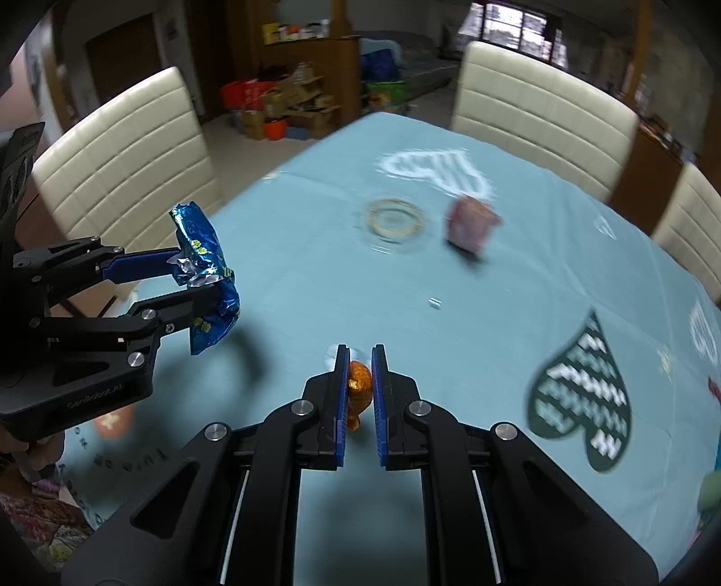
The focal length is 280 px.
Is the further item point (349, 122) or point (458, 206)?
point (349, 122)

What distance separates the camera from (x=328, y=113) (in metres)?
1.890

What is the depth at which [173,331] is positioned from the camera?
0.368 feet

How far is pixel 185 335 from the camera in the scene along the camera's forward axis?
21.7 centimetres

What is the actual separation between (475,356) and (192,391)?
233mm

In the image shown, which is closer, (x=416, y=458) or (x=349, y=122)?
(x=416, y=458)

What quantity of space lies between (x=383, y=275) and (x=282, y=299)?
0.306 feet

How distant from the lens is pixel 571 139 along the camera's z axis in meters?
0.384

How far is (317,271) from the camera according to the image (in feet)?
0.843

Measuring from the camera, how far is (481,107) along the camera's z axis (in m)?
0.455

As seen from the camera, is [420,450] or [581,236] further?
[581,236]

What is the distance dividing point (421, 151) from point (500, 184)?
13.4 centimetres

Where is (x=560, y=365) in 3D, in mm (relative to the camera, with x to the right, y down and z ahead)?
(180, 68, 195)

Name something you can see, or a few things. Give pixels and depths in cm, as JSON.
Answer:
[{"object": "small orange wrapper", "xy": [358, 392], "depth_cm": 11.2}]

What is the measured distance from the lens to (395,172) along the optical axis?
0.354 meters

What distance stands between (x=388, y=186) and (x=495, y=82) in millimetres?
387

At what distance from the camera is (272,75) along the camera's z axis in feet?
5.627

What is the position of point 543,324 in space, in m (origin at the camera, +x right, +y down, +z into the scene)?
(0.173, 0.033, 0.220)
